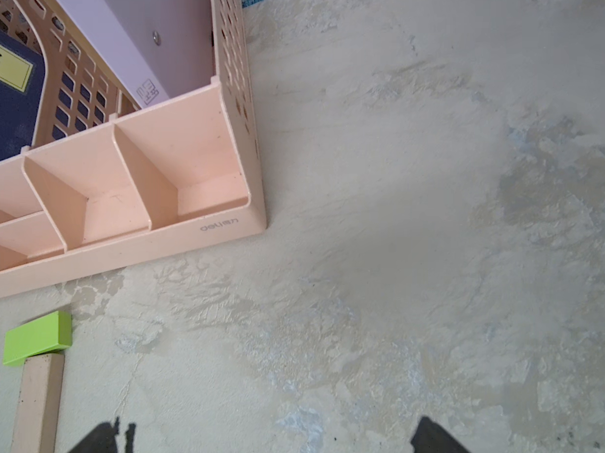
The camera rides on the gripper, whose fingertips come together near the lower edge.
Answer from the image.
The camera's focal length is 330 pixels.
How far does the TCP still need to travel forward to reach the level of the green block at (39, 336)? approx. 0.172 metres
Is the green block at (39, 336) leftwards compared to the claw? yes
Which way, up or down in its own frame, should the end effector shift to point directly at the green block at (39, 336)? down
